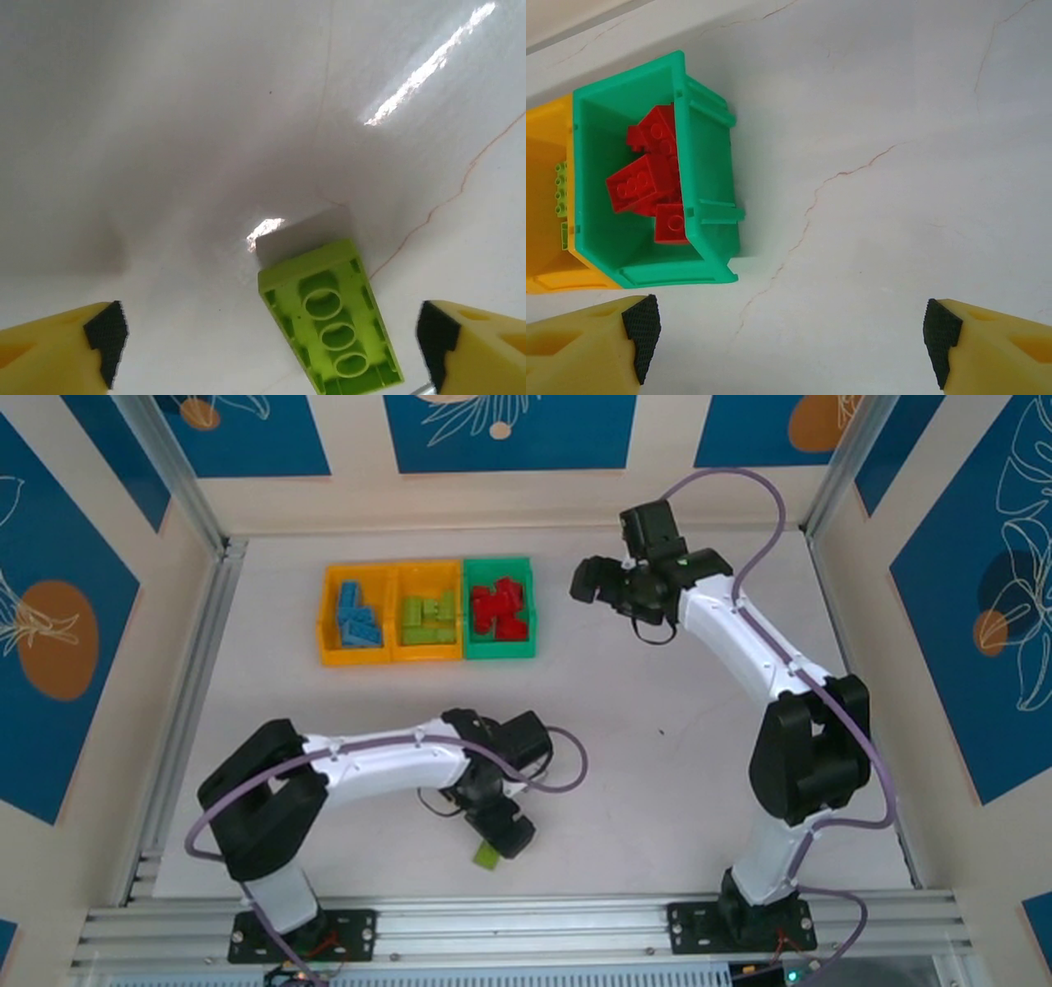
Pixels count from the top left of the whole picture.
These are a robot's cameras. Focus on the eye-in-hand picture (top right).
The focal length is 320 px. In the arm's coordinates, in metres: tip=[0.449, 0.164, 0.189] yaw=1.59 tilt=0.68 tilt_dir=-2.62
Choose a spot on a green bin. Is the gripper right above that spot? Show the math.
Green bin: at (711, 189)
Spot straight below the gripper: (870, 265)
Offset right in the image ≈ -0.114 m
Offset up in the image ≈ 0.057 m
Image right, in the arm's axes = (cos(yaw), sin(yaw)) = (cos(1.59), sin(1.59)) = (-0.019, 1.000)
Image up, in the arm's axes = (-sin(yaw), cos(yaw)) = (-1.000, -0.019)
Move = offset right × image right + offset up × image up = -0.114 × (-0.019, 1.000) + 0.057 × (-1.000, -0.019) = (-0.055, -0.115) m
Target = tip + move = (0.449, 0.164) + (-0.055, -0.115) = (0.394, 0.049) m
Length of the move = √((-0.055)² + (-0.115)²) = 0.127 m
Lined up (within 0.02 m)? 0.127 ≥ 0.02, so no
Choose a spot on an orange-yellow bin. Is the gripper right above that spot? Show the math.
Orange-yellow bin: at (542, 164)
Spot straight below the gripper: (870, 265)
Offset right in the image ≈ -0.347 m
Offset up in the image ≈ 0.098 m
Image right, in the arm's axes = (cos(yaw), sin(yaw)) = (cos(1.59), sin(1.59)) = (-0.019, 1.000)
Image up, in the arm's axes = (-sin(yaw), cos(yaw)) = (-1.000, -0.019)
Move = offset right × image right + offset up × image up = -0.347 × (-0.019, 1.000) + 0.098 × (-1.000, -0.019) = (-0.091, -0.349) m
Target = tip + move = (0.449, 0.164) + (-0.091, -0.349) = (0.358, -0.185) m
Length of the move = √((-0.091)² + (-0.349)²) = 0.361 m
Lined up (within 0.02 m)? 0.361 ≥ 0.02, so no
